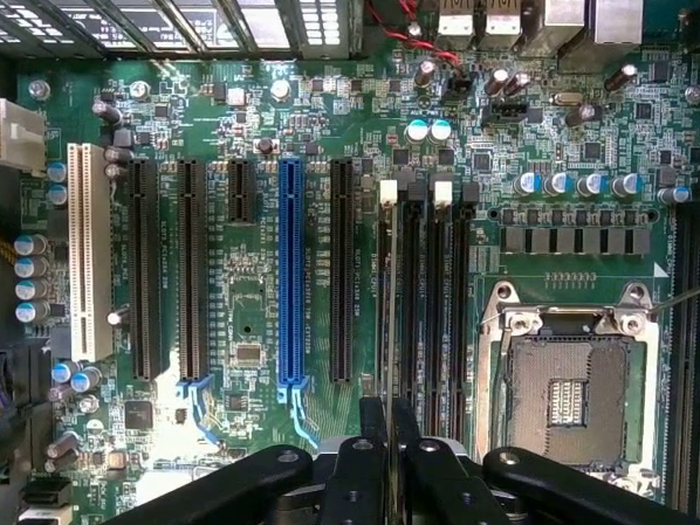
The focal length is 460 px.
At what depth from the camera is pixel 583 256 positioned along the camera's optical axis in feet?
0.628

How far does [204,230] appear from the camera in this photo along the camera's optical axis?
0.188m

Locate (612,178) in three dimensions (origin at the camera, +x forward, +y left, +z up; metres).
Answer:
(0.190, -0.109, 0.035)

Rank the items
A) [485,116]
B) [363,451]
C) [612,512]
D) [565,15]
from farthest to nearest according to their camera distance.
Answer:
[485,116] > [565,15] > [363,451] > [612,512]

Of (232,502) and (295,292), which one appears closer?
(232,502)

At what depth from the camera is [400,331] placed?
0.191m

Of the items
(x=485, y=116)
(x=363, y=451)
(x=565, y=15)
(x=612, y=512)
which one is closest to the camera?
(x=612, y=512)

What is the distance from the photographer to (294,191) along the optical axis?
0.181m

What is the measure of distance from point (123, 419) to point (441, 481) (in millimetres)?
159

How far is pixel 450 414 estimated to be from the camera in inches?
7.54

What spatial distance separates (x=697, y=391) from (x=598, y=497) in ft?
0.487

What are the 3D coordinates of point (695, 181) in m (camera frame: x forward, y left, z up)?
(0.190, -0.144, 0.034)

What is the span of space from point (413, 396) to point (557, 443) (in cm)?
6.5

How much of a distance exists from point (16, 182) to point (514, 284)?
0.212m

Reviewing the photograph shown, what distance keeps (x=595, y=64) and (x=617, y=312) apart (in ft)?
0.326

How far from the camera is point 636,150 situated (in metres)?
0.190

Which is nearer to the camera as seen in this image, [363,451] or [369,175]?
[363,451]

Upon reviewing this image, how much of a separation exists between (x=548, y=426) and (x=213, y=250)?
0.159 meters

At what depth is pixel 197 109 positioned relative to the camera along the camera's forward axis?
19.1cm

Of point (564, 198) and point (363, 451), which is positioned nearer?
point (363, 451)

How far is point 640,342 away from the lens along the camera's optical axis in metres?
0.192

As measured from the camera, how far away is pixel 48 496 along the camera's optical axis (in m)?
0.190

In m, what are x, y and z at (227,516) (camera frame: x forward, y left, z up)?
(0.083, 0.022, -0.047)
